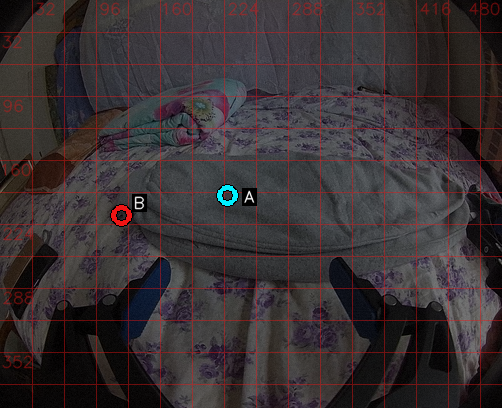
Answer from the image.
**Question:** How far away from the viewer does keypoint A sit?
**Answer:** 27.2 centimetres

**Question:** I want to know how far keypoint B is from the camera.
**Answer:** 26.6 centimetres

